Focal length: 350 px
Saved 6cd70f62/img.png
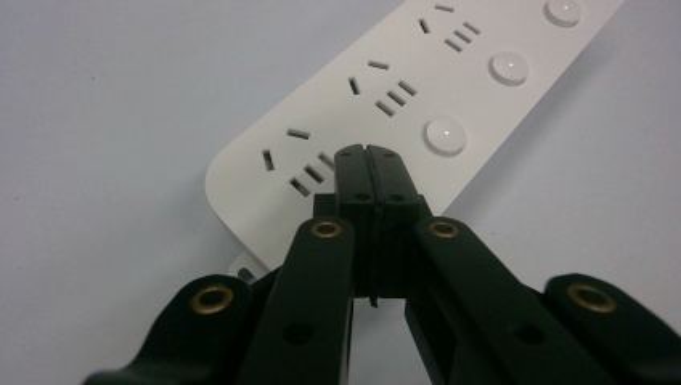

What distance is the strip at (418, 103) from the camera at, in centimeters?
12.9

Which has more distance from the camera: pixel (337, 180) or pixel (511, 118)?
pixel (511, 118)

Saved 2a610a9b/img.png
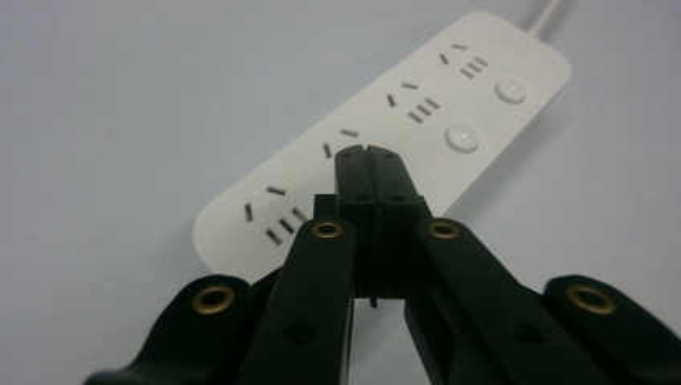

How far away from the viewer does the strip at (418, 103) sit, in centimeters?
16.8

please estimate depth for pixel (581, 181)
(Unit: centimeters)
18.8

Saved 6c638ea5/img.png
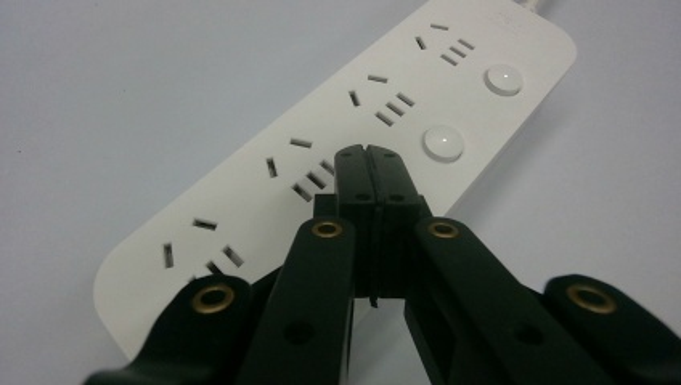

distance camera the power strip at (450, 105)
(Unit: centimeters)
13.6

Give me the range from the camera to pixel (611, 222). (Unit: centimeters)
14.9

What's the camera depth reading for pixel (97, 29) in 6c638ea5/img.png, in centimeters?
19.3

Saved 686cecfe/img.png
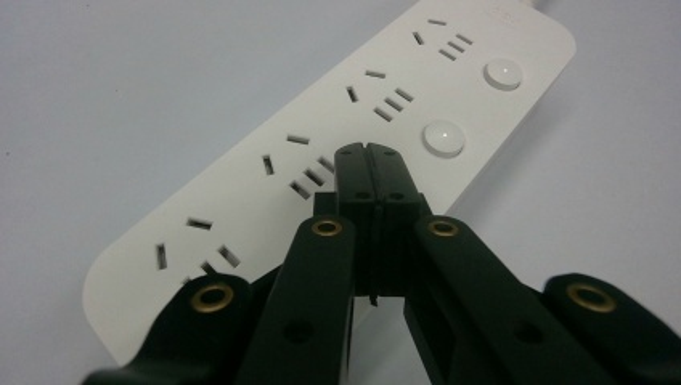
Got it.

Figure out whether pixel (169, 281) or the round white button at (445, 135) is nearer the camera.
pixel (169, 281)

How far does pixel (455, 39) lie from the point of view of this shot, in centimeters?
14.9

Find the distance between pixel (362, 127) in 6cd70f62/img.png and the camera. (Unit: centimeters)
12.3

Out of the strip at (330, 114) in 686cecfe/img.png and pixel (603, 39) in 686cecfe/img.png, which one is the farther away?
pixel (603, 39) in 686cecfe/img.png

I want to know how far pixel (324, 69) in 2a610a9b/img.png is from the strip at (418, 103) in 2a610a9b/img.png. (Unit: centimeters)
7.6

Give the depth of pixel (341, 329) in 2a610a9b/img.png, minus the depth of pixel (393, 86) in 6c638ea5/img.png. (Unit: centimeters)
-8.5

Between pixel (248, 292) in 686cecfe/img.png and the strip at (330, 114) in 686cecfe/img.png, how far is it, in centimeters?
8.0

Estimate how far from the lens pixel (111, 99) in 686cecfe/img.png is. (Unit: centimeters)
16.7

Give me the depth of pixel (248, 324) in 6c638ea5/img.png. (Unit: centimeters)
6.0

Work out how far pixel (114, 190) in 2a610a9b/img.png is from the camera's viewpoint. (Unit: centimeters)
17.1

